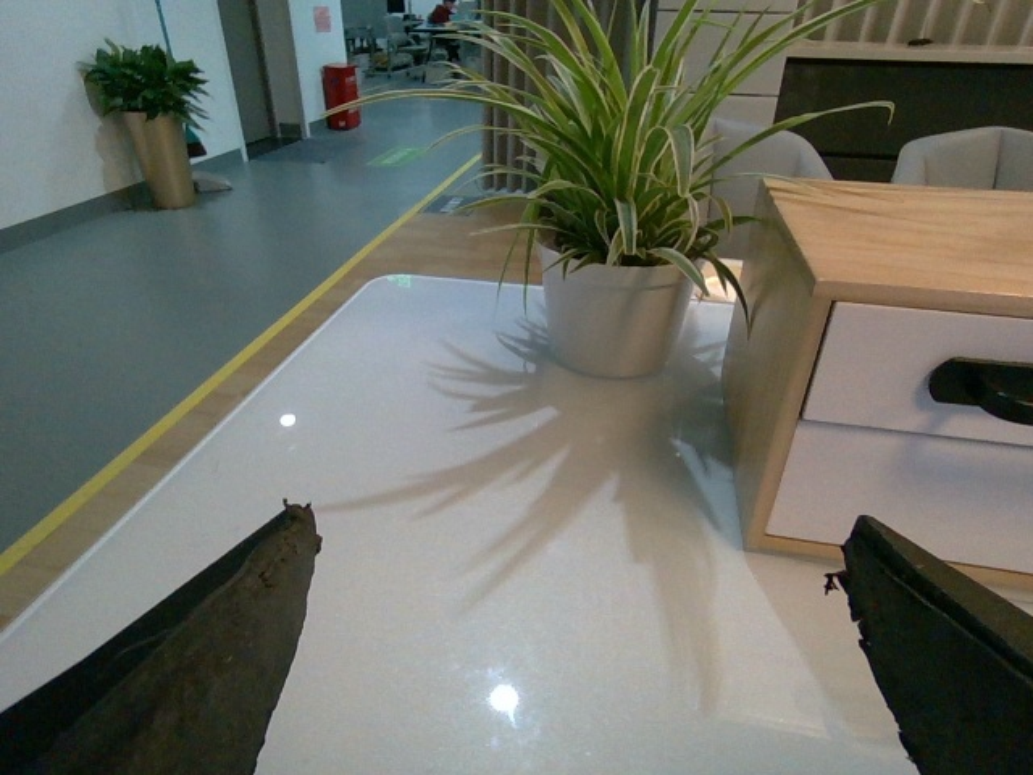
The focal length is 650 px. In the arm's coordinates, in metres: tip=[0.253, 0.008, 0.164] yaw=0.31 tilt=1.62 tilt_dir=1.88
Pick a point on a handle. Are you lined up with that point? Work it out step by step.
Handle: at (985, 389)
Where the gripper would land if it went straight down: below the picture
Error right in the picture: about 0.245 m
Error up in the picture: about 0.223 m
Picture right, in the arm's axes = (cos(yaw), sin(yaw)) = (cos(0.31), sin(0.31)) = (0.952, 0.305)
Picture up, in the arm's axes = (-sin(yaw), cos(yaw)) = (-0.305, 0.952)
Move = error right * picture right + error up * picture up = 0.245 * (0.952, 0.305) + 0.223 * (-0.305, 0.952) = (0.165, 0.287) m
Target = tip + move = (0.253, 0.008) + (0.165, 0.287) = (0.418, 0.295) m
Distance to move = sqrt(0.165^2 + 0.287^2) = 0.331 m
Lined up (within 0.02 m)? 0.331 >= 0.02, so no
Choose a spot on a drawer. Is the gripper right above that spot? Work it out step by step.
Drawer: at (880, 364)
Where the gripper would land if it went straight down: below the picture
Error right in the picture: about 0.200 m
Error up in the picture: about 0.249 m
Picture right, in the arm's axes = (cos(yaw), sin(yaw)) = (cos(0.31), sin(0.31)) = (0.952, 0.305)
Picture up, in the arm's axes = (-sin(yaw), cos(yaw)) = (-0.305, 0.952)
Move = error right * picture right + error up * picture up = 0.200 * (0.952, 0.305) + 0.249 * (-0.305, 0.952) = (0.114, 0.298) m
Target = tip + move = (0.253, 0.008) + (0.114, 0.298) = (0.367, 0.306) m
Distance to move = sqrt(0.114^2 + 0.298^2) = 0.319 m
Lined up (within 0.02 m)? 0.319 >= 0.02, so no
